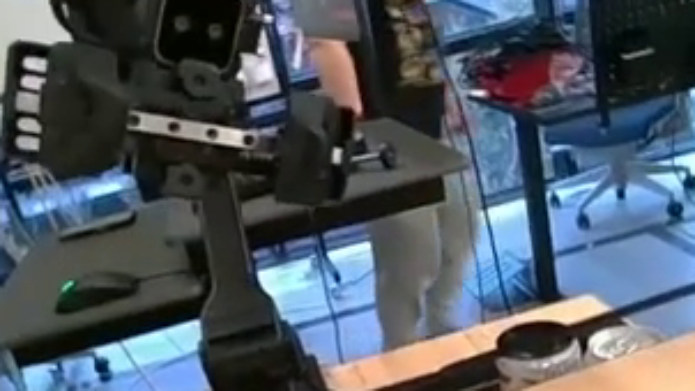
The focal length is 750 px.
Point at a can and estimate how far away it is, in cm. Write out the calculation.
Pixel: (537, 350)
Edges: (497, 364), (576, 338)
Size in pixels = sqrt((576 - 497)^2 + (364 - 338)^2) = 83 px
Physical size ≈ 5.6 cm
Depth = focal length * physical size / size in pixels = 750 * 5.6 / 83 = 50.6 cm
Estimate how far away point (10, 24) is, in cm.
316.4
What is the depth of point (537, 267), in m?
2.813
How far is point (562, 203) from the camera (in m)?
3.570
